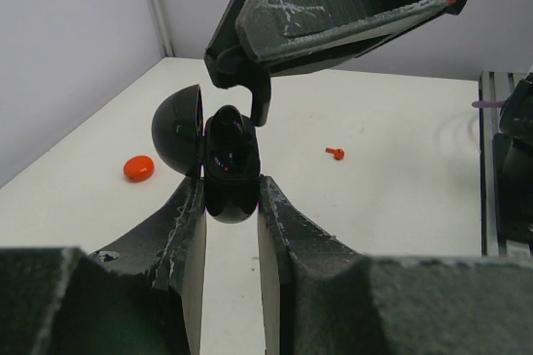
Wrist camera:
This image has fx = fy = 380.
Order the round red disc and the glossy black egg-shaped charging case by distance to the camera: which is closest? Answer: the glossy black egg-shaped charging case
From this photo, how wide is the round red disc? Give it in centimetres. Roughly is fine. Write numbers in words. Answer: five centimetres
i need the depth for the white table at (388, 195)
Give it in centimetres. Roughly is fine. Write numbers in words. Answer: fifty-one centimetres
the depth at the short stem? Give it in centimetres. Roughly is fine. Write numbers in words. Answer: fifty-eight centimetres
